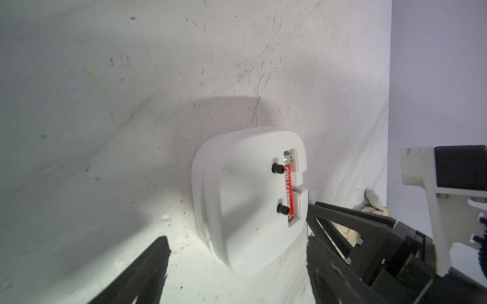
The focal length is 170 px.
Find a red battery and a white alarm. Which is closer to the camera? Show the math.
Red battery: at (288, 189), depth ≈ 13.5 cm
White alarm: at (237, 210), depth ≈ 10.2 cm
Compare the depths: 10.2 < 13.5
Closer to the camera: white alarm
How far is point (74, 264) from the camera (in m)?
0.088
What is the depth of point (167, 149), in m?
0.113
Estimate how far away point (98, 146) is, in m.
0.091
